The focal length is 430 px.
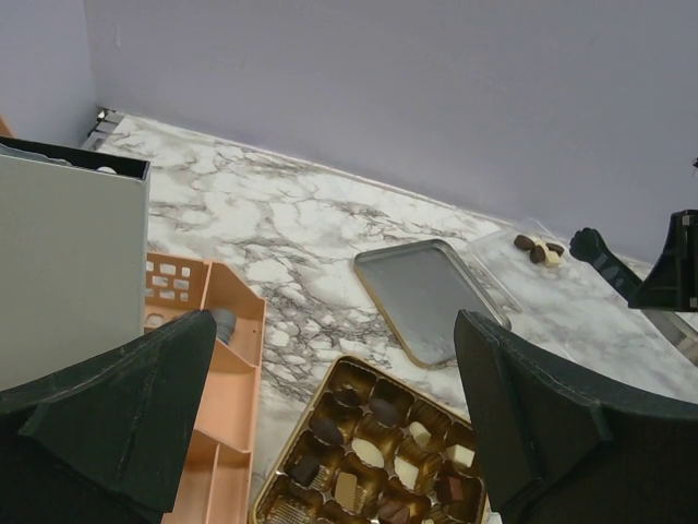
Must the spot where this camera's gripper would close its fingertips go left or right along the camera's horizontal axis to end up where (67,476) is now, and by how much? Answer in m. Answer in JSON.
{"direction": "left", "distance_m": 0.041}

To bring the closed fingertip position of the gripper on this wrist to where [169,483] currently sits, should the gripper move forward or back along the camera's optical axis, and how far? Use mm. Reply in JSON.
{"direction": "back", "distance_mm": 38}

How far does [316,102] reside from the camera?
664mm

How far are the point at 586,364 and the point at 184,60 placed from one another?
2.427ft

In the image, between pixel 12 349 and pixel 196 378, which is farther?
pixel 12 349

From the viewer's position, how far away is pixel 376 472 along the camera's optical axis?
379 mm

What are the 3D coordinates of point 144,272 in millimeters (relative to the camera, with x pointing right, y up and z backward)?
(-89, -2, -181)

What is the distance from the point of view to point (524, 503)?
91 mm

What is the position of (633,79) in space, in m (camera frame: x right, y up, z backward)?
(0.420, 0.281, -0.631)

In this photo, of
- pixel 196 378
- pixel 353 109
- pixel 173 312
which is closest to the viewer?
pixel 196 378

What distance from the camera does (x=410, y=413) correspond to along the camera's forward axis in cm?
42.5

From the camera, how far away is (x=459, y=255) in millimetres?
693

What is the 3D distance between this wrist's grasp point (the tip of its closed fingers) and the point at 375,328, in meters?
0.398

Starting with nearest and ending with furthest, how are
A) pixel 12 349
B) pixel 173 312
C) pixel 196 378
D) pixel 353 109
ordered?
pixel 196 378 < pixel 12 349 < pixel 173 312 < pixel 353 109

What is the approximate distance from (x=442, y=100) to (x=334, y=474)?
0.546 metres

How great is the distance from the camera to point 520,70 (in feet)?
2.053

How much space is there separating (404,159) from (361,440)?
48.4 cm

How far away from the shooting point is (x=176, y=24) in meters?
0.588

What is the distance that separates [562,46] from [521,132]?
0.135 meters

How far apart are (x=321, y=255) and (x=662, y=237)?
28.39 inches

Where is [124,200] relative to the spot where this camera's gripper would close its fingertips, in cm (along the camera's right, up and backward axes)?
(-8.0, 4.4, -1.2)

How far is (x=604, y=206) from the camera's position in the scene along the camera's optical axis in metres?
0.801

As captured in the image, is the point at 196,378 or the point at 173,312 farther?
the point at 173,312

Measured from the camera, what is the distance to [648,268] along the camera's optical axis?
34.70 inches

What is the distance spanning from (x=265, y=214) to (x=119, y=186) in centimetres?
45.9

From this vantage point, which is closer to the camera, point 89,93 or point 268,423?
point 268,423

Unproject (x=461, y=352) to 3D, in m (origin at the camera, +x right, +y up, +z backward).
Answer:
(0.035, -0.027, -0.139)
